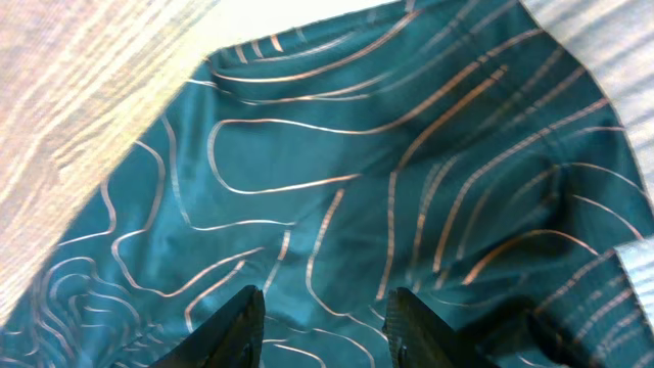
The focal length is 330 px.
Input: Quick check: fingertips to the fabric seen at (384,151), along the approach axis, how far?
Output: 5.5cm
Input: How far apart sideways are the gripper tips and the fabric seen at (384,151), and in what direction?
Output: 2.4cm right
